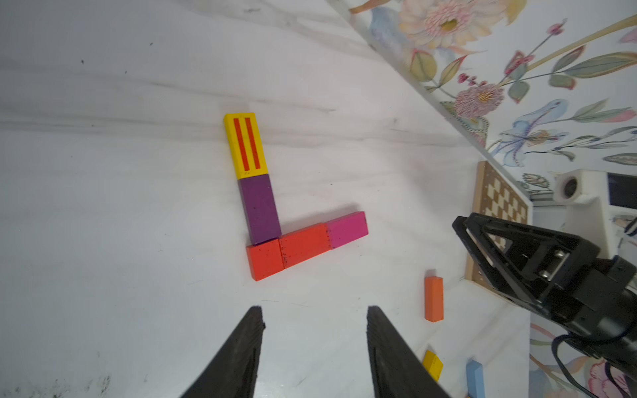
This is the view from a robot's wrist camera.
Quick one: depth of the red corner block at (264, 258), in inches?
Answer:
I'd say 8.3 inches.
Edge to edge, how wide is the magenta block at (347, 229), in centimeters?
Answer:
Something like 3.1 centimeters.
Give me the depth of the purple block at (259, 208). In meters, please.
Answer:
The camera is 0.214 meters from the purple block at (259, 208).
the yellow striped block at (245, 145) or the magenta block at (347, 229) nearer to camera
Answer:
Should be the yellow striped block.
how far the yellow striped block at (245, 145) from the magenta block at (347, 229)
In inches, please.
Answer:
Straight line: 5.7 inches.
